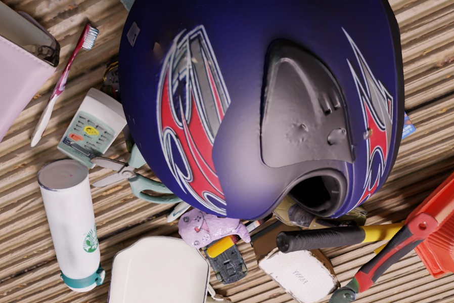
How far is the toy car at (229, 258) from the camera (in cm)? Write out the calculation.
Edge pixels: (218, 239), (233, 282)
Physical size parallel to the image plane ≈ 7.7 cm
Apparent size = √((233 - 218)² + (282 - 239)²) = 46 px
Focal length ≈ 460 px
Distance = focal length × physical size / apparent size = 460 × 7.7 / 46 = 77.0 cm
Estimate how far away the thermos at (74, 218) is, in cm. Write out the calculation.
Edge pixels: (58, 160), (90, 290)
Physical size parallel to the image plane ≈ 19.8 cm
Apparent size = √((90 - 58)² + (290 - 160)²) = 134 px
Distance = focal length × physical size / apparent size = 460 × 19.8 / 134 = 68.0 cm
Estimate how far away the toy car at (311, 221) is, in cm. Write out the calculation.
Edge pixels: (274, 209), (365, 222)
Physical size parallel to the image plane ≈ 14.5 cm
Apparent size = √((365 - 274)² + (222 - 209)²) = 92 px
Distance = focal length × physical size / apparent size = 460 × 14.5 / 92 = 72.5 cm
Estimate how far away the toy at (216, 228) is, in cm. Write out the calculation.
Edge pixels: (179, 233), (245, 225)
Physical size parallel to the image plane ≈ 10.3 cm
Apparent size = √((245 - 179)² + (233 - 225)²) = 66 px
Distance = focal length × physical size / apparent size = 460 × 10.3 / 66 = 71.8 cm
